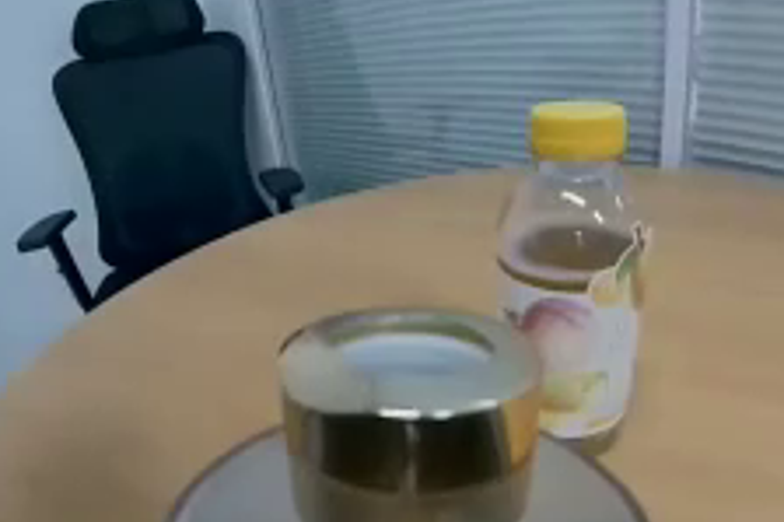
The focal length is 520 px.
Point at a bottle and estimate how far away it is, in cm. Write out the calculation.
Pixel: (575, 246)
Edge pixels: (502, 276), (638, 276)
Span in pixels = 638 - 502 = 136 px
Actual span: about 5.8 cm
Depth = focal length * actual span / span in pixels = 520 * 5.8 / 136 = 22.2 cm
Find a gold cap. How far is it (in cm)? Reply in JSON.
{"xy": [411, 415], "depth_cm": 5.4}
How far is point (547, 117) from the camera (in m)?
0.20
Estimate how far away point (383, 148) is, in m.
1.21
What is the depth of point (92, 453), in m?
0.30
